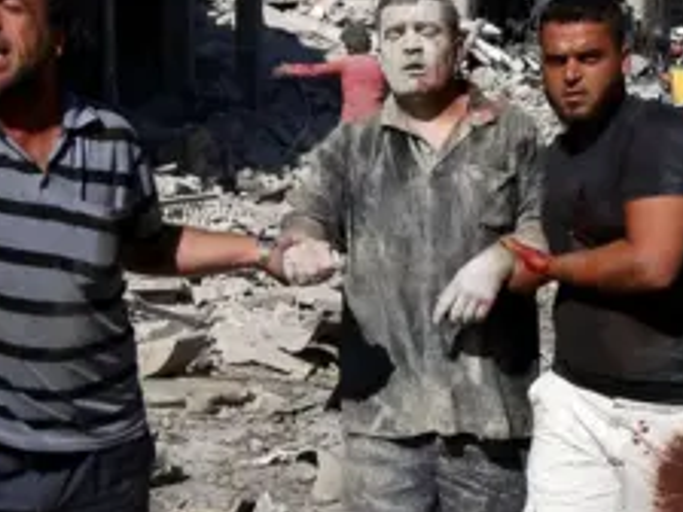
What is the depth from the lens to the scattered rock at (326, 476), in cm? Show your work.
Edge pixels: (331, 451), (324, 503)
Physical span parallel to the image plane ≈ 17.9 cm
Apparent span = sqrt((331 - 324)^2 + (503 - 451)^2) = 52 px
Focal length ≈ 1610 px
Distance = focal length * physical span / apparent span = 1610 * 17.9 / 52 = 554.2 cm
